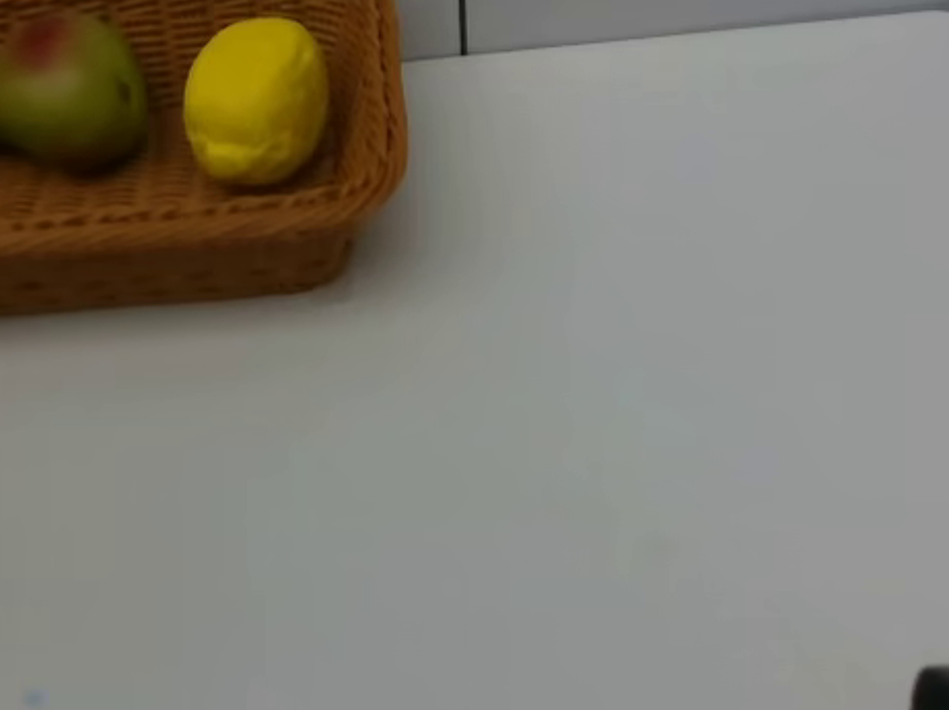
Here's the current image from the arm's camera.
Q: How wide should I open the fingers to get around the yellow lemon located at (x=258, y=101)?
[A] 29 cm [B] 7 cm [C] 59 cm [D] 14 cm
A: B
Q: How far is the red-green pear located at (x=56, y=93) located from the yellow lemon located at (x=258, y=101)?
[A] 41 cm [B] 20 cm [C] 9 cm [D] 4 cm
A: C
